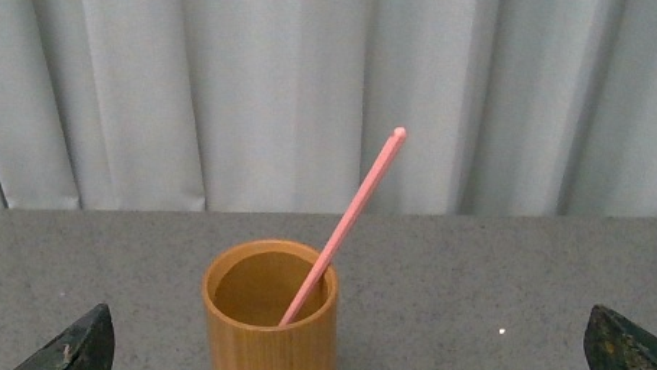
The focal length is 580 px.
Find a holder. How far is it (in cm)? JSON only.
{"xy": [270, 356], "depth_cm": 32.5}
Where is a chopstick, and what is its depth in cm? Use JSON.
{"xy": [344, 223], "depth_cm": 34.2}
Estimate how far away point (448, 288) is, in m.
0.53
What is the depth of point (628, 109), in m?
0.62
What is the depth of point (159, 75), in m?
0.55
